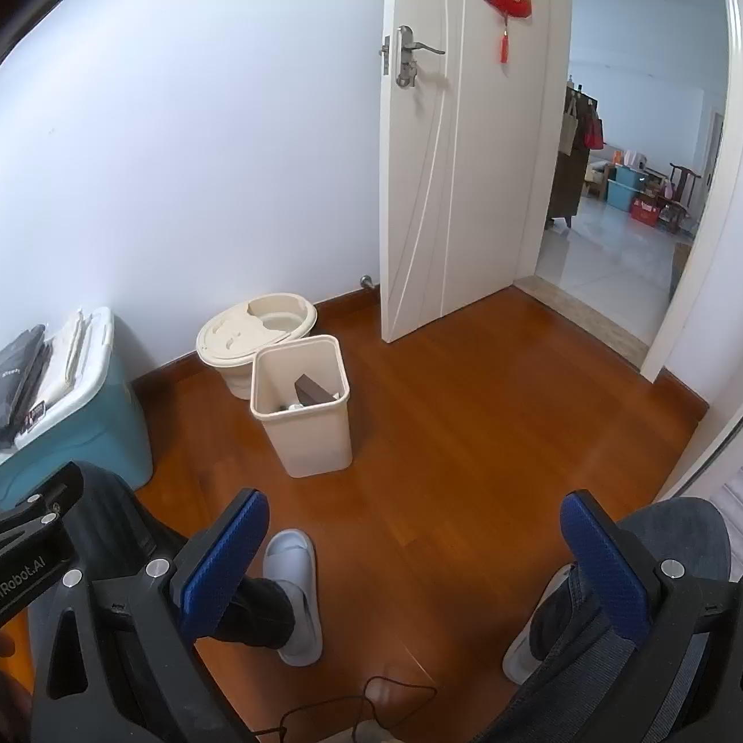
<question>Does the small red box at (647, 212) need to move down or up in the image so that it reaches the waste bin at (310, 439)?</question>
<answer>down</answer>
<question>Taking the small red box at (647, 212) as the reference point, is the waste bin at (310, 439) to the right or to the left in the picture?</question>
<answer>left</answer>
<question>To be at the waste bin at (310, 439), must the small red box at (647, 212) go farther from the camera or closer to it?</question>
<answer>closer</answer>
